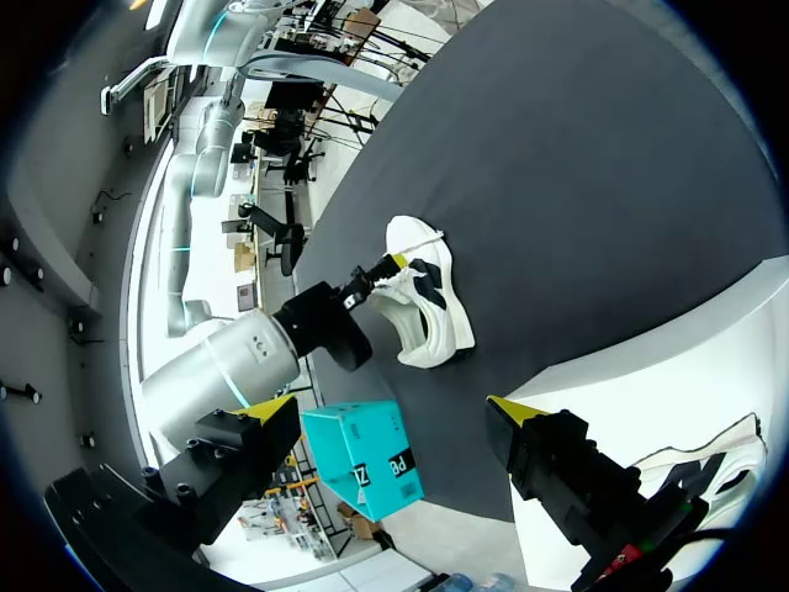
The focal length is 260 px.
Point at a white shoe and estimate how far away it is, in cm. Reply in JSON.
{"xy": [417, 296], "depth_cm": 40.6}
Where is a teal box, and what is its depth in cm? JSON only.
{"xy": [363, 455], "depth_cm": 50.7}
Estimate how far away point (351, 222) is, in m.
0.727
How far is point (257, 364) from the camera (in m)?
0.225
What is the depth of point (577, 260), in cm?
26.7
